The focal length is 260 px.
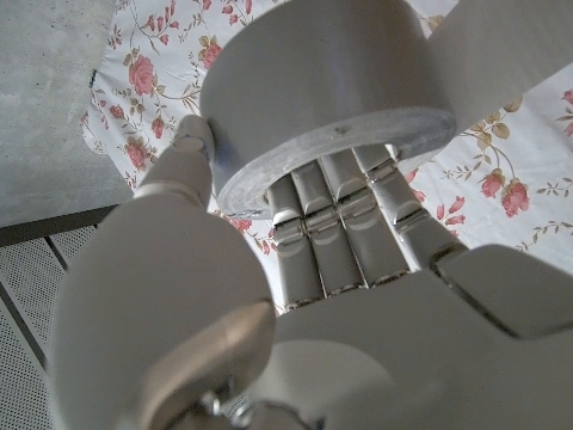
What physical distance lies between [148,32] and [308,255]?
683 mm

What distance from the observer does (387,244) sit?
0.308 feet

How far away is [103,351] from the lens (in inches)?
1.69

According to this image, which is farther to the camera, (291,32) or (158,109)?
(158,109)

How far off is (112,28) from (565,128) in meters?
0.861

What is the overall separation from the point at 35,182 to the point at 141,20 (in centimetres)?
72.5

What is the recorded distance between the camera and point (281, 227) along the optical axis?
0.112 metres

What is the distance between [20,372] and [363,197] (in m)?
1.179

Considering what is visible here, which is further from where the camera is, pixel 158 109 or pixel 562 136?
pixel 158 109

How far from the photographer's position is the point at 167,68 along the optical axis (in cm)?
56.9

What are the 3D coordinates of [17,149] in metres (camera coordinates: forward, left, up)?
(0.846, 0.825, 0.181)

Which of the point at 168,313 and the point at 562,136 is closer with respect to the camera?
the point at 168,313

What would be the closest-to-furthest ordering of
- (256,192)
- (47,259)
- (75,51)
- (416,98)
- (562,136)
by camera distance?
(416,98) < (256,192) < (562,136) < (75,51) < (47,259)

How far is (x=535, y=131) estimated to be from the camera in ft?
0.941

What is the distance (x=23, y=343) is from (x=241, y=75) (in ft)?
3.883

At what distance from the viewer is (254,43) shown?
0.326 ft

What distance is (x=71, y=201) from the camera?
1124 mm

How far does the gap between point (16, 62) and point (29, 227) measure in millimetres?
607

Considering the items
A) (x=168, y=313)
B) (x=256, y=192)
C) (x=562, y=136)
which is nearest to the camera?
(x=168, y=313)

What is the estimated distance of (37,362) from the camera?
2.747 ft

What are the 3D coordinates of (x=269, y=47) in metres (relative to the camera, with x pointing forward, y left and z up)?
(0.097, 0.006, 0.055)

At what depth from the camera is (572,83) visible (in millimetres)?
270

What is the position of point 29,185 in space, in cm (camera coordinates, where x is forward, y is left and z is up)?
(95.4, 89.5, 9.1)
